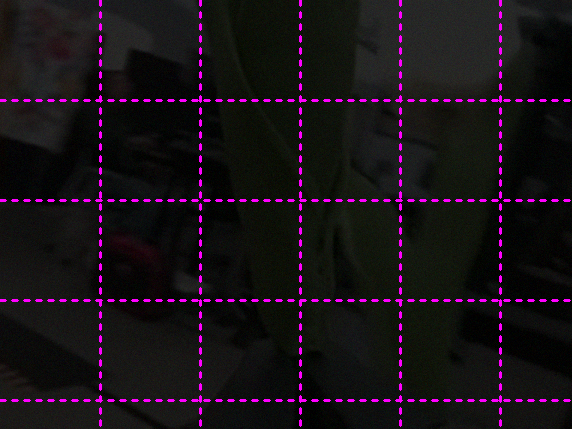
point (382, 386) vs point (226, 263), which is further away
Point (226, 263)
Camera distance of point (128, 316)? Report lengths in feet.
13.5 ft
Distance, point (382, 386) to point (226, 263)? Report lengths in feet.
16.6 ft
